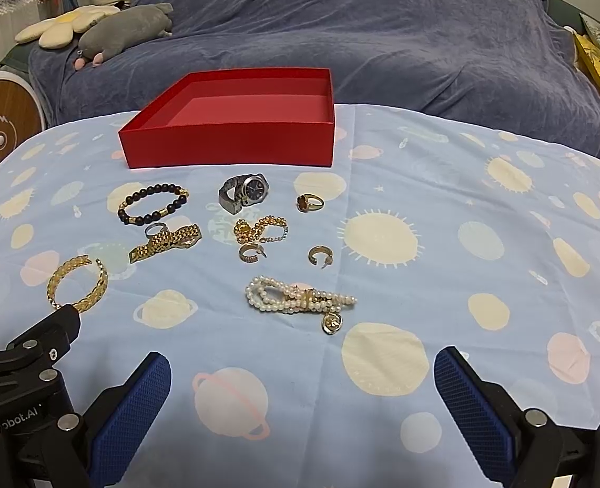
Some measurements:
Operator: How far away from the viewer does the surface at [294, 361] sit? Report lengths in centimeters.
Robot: 18.0 centimeters.
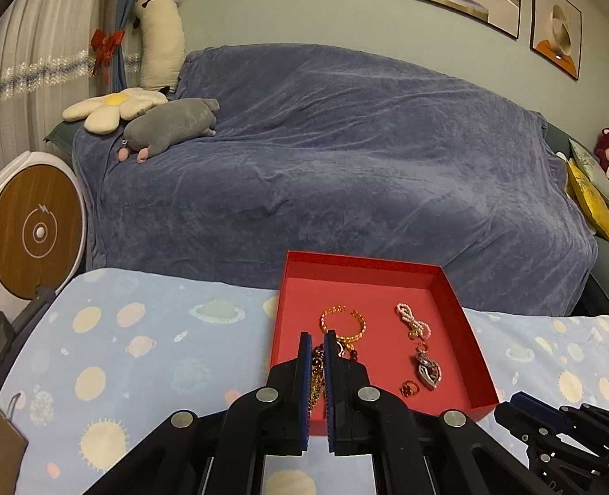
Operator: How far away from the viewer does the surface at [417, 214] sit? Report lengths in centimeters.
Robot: 76.2 centimeters.
